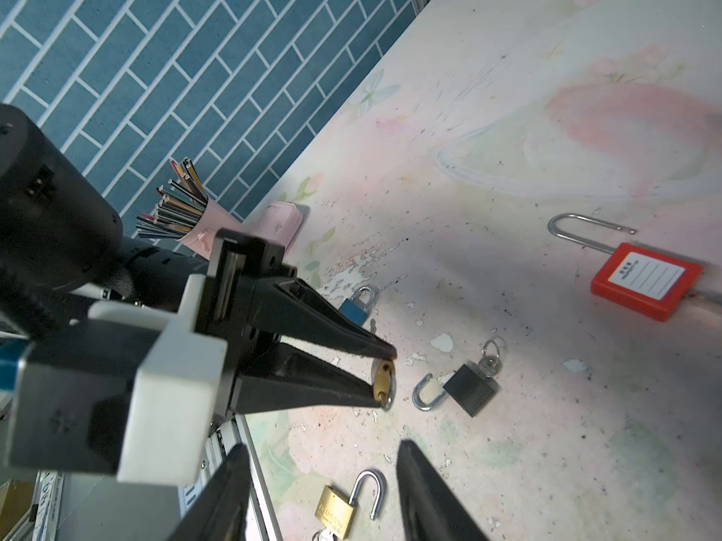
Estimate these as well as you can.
The black padlock @ (469, 389) is to the right of the end effector, true?
A. Yes
B. No
Answer: A
Q: how far are the fingertips from the small blue padlock @ (355, 309)?
A. 44.8 centimeters
B. 28.0 centimeters
C. 17.5 centimeters
D. 11.0 centimeters
Answer: B
Still short of the black padlock @ (469, 389) after the jaws advance 30 centimeters straight ahead?
A. No
B. Yes
Answer: A
